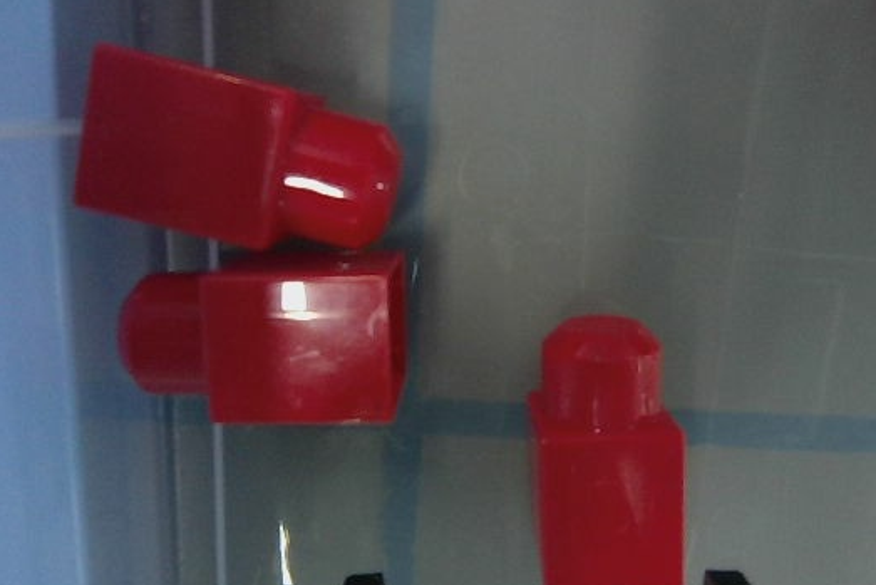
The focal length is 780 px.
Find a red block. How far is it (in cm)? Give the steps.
Position in the image: (608, 478)
Edge pixels: (536, 459), (683, 450)
Size in the image = √((683 − 536)² + (459 − 450)²) = 147 px
True size ≈ 3.1 cm
Depth = focal length × true size ÷ size in the image = 780 × 3.1 ÷ 147 = 16.4 cm
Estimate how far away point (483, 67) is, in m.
0.178
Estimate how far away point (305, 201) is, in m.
0.151
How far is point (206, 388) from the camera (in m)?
0.160
